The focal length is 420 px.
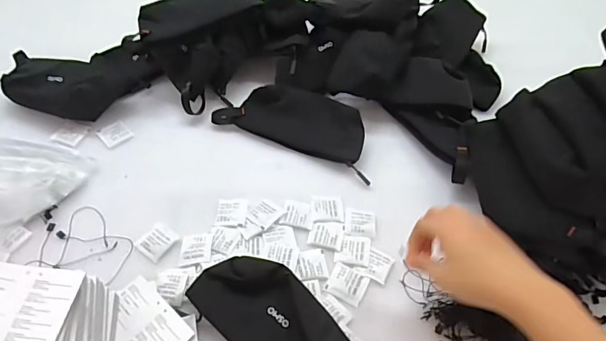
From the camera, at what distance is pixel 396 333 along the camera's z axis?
0.456 meters

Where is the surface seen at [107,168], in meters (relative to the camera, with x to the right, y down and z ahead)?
(-0.271, -0.003, 0.586)

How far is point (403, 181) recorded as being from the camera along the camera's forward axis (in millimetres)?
583

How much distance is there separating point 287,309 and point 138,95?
17.09 inches

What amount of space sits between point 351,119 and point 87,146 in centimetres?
38.3

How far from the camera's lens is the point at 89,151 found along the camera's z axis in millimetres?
599

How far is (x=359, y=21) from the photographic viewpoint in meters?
0.690

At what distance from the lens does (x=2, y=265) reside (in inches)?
15.98

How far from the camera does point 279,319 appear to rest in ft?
1.444

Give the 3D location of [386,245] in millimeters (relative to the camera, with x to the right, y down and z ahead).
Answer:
(102, 93, 520)

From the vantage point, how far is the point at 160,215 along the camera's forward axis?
542 mm

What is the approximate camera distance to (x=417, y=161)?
1.977ft

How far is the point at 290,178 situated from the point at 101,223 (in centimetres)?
24.6

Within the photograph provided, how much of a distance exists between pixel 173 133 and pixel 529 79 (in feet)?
2.027

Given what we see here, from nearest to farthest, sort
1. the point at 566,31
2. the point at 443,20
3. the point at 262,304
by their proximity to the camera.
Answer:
the point at 262,304, the point at 443,20, the point at 566,31

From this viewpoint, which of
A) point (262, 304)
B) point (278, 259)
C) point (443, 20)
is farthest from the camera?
point (443, 20)

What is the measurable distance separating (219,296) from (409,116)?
387 mm

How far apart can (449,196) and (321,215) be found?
0.174 meters

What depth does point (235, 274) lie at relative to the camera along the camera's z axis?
45.5 cm

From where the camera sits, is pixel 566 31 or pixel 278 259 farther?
pixel 566 31

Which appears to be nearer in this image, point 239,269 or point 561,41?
point 239,269

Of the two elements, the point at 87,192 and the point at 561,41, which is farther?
the point at 561,41

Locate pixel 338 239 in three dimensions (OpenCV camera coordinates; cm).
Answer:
(4.3, 8.5, 52.3)
